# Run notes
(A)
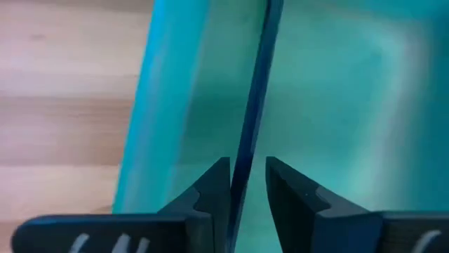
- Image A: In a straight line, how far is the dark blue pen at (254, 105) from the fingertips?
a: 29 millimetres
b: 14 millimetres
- a
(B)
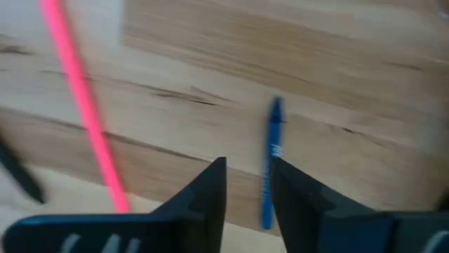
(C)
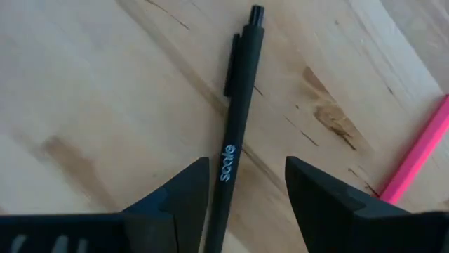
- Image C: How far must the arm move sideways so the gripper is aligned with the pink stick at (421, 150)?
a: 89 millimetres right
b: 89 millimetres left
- a
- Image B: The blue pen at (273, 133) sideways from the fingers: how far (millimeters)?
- 16 millimetres right
